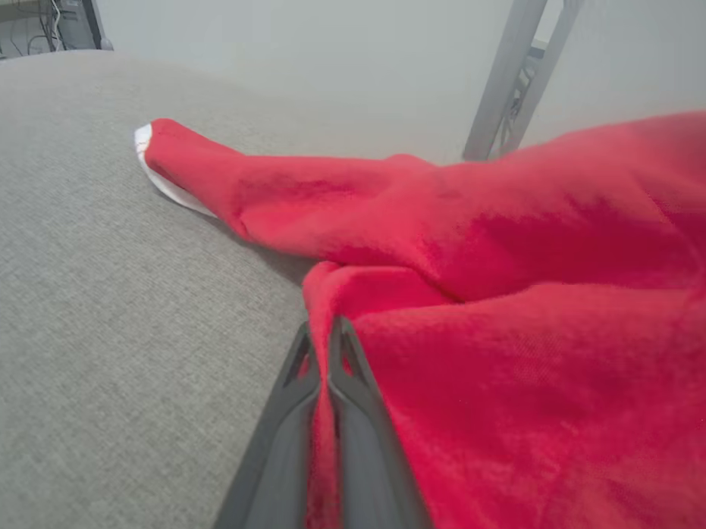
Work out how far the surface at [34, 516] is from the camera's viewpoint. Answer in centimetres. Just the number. 9.4
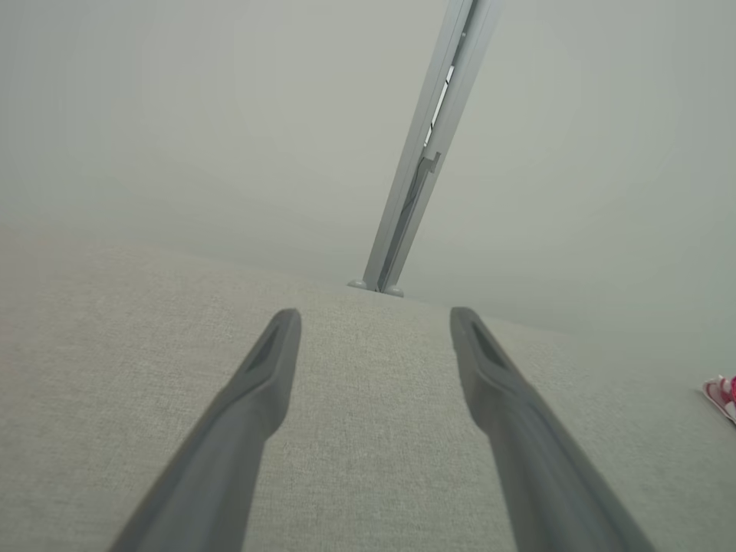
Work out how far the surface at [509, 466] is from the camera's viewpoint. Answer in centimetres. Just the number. 6.8
